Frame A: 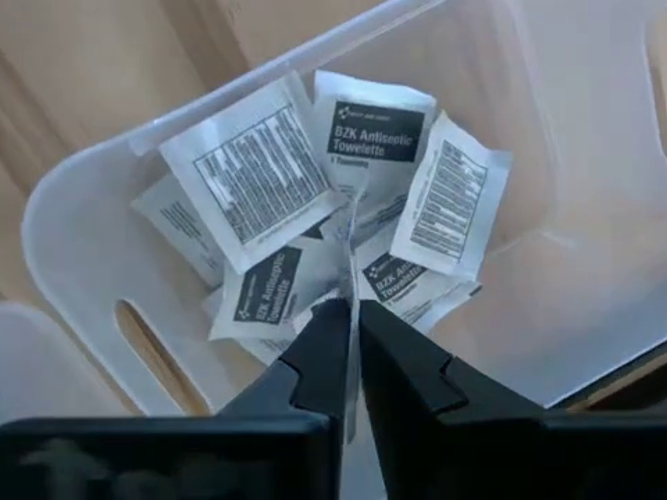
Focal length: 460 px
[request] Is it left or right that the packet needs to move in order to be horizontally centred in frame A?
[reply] left
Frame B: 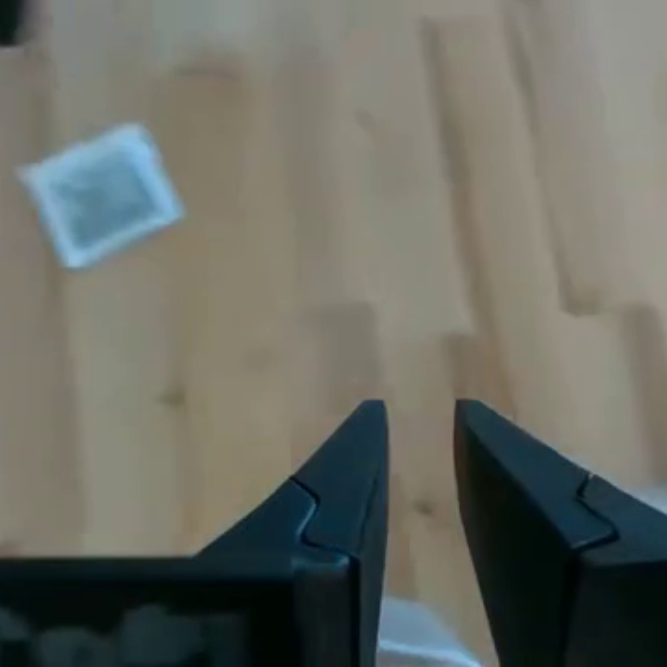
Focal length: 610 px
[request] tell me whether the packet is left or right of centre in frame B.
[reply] left
